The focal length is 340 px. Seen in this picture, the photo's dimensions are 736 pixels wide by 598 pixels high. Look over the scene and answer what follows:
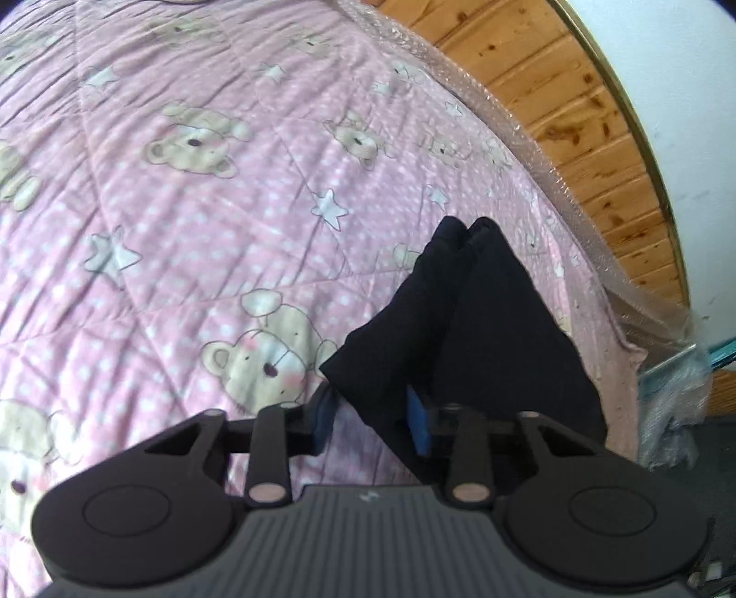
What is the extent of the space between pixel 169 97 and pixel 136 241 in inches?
4.09

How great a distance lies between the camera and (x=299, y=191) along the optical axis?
0.645ft

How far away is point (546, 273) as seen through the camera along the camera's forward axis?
0.425 metres

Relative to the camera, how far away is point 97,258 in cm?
11.3

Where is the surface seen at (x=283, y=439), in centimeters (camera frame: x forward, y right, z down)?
(7.8, -2.2, 3.2)

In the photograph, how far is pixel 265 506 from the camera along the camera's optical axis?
0.178ft

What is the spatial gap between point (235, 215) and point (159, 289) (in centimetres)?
5.8

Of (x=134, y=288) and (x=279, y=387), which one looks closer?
(x=134, y=288)

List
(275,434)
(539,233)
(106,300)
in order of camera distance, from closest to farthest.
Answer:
(275,434)
(106,300)
(539,233)

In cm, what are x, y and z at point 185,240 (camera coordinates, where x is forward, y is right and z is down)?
(14.4, -8.9, -3.3)

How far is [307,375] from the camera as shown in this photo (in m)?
0.165

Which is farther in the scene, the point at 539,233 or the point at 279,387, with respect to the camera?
the point at 539,233

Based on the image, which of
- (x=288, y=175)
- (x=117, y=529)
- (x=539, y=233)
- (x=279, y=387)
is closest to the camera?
(x=117, y=529)

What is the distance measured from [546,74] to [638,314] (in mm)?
609

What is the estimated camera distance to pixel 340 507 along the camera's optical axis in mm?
54

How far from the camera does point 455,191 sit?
12.73 inches

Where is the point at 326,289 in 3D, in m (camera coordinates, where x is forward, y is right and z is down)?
(0.189, -0.025, -0.011)

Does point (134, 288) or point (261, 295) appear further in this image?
point (261, 295)

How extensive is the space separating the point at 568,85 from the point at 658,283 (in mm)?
548

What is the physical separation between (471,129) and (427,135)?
12.5 centimetres

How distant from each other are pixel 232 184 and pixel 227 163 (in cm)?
1.5

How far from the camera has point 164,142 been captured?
0.146 metres

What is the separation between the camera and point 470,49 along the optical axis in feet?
1.147
